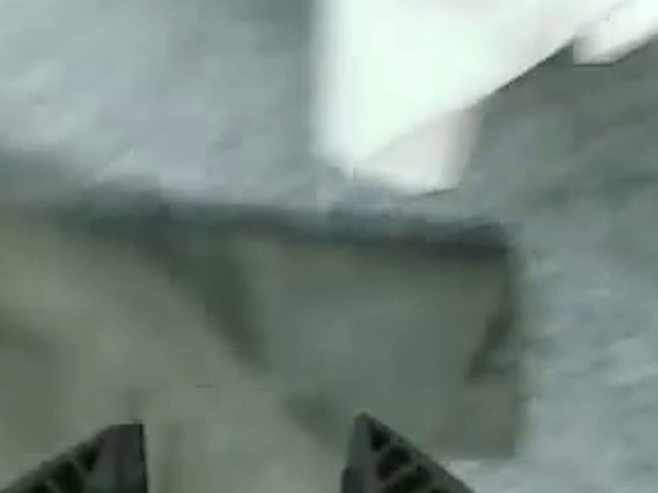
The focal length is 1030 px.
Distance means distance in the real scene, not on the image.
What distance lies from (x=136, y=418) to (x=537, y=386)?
0.270 ft

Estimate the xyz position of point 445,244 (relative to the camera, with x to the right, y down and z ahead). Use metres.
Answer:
(0.023, 0.000, 0.214)

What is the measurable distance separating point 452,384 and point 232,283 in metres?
0.048

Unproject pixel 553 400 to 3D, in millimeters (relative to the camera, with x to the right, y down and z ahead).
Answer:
(45, 31, 217)

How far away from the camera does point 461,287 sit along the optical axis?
0.687 ft

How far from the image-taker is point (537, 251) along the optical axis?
215mm

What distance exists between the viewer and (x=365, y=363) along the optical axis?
0.208 meters

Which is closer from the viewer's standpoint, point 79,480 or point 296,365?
point 79,480

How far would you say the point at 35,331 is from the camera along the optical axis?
0.200 m

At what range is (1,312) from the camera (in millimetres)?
197

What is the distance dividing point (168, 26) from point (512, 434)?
0.361 ft

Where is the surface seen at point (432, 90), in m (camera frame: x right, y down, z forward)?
(0.019, -0.028, 0.194)

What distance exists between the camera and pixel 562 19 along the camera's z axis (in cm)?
19.5

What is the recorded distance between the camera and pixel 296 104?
0.216 meters

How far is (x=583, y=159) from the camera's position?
0.213 m

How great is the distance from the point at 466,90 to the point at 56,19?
8.8 centimetres

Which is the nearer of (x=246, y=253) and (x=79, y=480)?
(x=79, y=480)

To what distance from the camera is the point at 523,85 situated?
0.213 metres

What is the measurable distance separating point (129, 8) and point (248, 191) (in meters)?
0.046

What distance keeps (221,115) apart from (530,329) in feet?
0.253
